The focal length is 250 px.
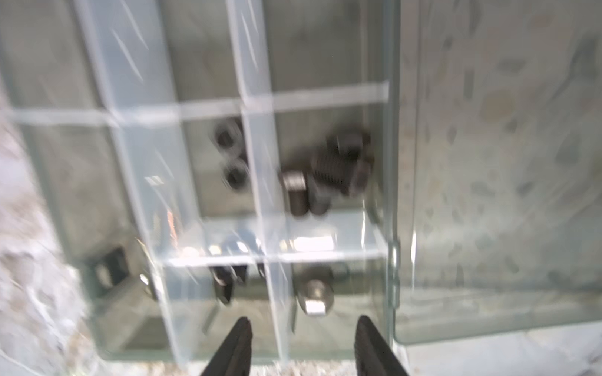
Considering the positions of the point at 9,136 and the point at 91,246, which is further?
the point at 9,136

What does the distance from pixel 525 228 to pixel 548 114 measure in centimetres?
7.3

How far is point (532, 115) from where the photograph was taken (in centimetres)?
15.4

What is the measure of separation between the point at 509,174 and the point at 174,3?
9.36 inches

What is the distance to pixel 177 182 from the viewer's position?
0.164 meters

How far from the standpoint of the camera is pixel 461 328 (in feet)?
0.654

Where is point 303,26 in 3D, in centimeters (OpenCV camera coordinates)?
(0.2, -9.2, 15.3)

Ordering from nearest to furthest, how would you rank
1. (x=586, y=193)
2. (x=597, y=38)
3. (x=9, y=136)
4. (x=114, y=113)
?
1. (x=114, y=113)
2. (x=597, y=38)
3. (x=586, y=193)
4. (x=9, y=136)

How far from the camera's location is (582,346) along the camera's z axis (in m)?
0.194

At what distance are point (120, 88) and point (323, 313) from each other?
181mm

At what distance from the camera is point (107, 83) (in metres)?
0.116

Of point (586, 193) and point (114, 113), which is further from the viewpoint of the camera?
point (586, 193)

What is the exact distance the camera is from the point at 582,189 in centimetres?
16.3

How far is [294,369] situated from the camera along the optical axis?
22.6cm

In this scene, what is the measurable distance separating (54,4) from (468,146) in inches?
11.03

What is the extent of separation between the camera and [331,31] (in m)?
0.153

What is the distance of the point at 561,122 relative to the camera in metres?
0.154

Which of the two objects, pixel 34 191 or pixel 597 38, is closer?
pixel 597 38

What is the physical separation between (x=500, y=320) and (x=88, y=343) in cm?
36.6

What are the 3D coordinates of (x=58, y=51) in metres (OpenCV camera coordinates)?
(-0.162, -0.086, 0.170)

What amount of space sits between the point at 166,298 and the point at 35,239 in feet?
0.523

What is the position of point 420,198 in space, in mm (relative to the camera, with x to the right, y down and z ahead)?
(84, 7, 174)

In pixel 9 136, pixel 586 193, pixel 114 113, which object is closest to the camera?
pixel 114 113
